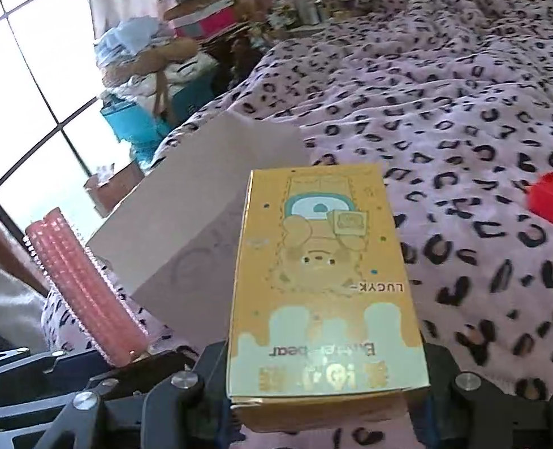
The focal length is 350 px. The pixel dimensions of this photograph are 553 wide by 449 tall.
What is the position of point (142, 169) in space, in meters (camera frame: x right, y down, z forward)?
(-0.537, -0.214, 1.306)

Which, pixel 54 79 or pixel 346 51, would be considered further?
pixel 54 79

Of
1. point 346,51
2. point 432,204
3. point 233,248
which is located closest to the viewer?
point 233,248

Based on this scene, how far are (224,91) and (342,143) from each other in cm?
103.0

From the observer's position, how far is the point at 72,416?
64mm

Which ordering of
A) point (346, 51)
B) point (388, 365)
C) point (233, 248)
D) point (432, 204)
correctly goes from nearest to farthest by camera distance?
1. point (388, 365)
2. point (233, 248)
3. point (432, 204)
4. point (346, 51)

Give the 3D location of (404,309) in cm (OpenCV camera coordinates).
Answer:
(3.1, 2.1, 7.9)

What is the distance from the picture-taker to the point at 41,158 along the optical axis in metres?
1.207

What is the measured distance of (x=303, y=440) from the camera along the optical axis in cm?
26.1

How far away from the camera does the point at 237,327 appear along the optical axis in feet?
0.269

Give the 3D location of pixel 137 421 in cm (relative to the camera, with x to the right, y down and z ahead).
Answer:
(-3.6, 4.8, 7.1)

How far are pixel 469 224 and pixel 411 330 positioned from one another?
0.339 m

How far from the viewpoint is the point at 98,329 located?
5.74 inches

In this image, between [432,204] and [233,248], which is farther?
[432,204]

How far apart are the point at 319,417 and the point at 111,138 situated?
5.317ft

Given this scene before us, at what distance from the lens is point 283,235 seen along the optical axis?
0.099 m

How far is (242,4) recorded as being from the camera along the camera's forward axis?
1367mm

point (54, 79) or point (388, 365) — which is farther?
point (54, 79)

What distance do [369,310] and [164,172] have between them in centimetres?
28.6

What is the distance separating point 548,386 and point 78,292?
357 millimetres

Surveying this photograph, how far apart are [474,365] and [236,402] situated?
0.281 metres

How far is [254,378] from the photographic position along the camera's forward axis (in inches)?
2.87

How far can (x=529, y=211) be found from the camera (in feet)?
1.117
